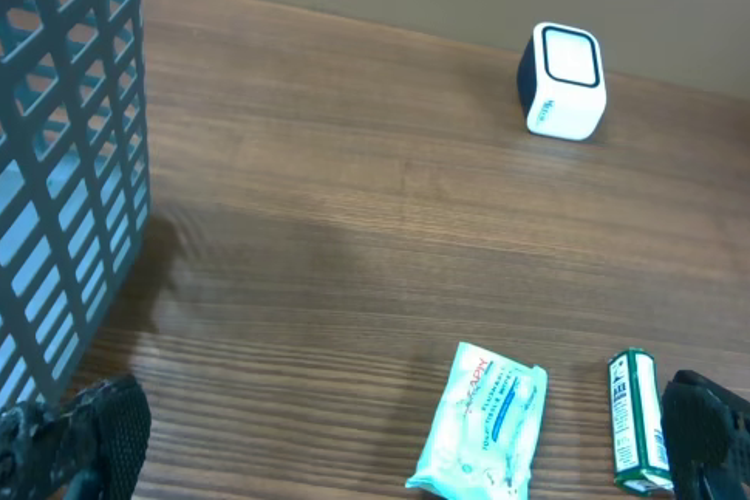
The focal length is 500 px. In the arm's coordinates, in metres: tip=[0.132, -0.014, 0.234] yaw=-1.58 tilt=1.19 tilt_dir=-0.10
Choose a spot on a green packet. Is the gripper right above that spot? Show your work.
Green packet: pixel (642, 477)
Spot straight below the gripper: below the picture
Gap right in the picture ≈ 0.212 m
Gap up in the picture ≈ 0.055 m
Picture right, in the arm's axes = (cos(yaw), sin(yaw)) = (cos(-1.58), sin(-1.58)) = (-0.009, -1.000)
Picture up, in the arm's axes = (-sin(yaw), cos(yaw)) = (1.000, -0.009)
Move = gap right × picture right + gap up × picture up = 0.212 × (-0.009, -1.000) + 0.055 × (1.000, -0.009) = (0.053, -0.212) m
New position = tip + move = (0.132, -0.014) + (0.053, -0.212) = (0.185, -0.226) m
Length of the move = √(0.053² + (-0.212)²) = 0.219 m
Lined up (within 0.02 m)? 0.219 ≥ 0.02, so no
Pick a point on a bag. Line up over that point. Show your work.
Bag: pixel (473, 466)
Spot straight below the gripper: below the picture
Gap right in the picture ≈ 0.093 m
Gap up in the picture ≈ 0.054 m
Picture right, in the arm's axes = (cos(yaw), sin(yaw)) = (cos(-1.58), sin(-1.58)) = (-0.009, -1.000)
Picture up, in the arm's axes = (-sin(yaw), cos(yaw)) = (1.000, -0.009)
Move = gap right × picture right + gap up × picture up = 0.093 × (-0.009, -1.000) + 0.054 × (1.000, -0.009) = (0.053, -0.093) m
New position = tip + move = (0.132, -0.014) + (0.053, -0.093) = (0.185, -0.107) m
Length of the move = √(0.053² + (-0.093)²) = 0.107 m
Lined up before moving (within 0.02 m)? 0.107 ≥ 0.02, so no
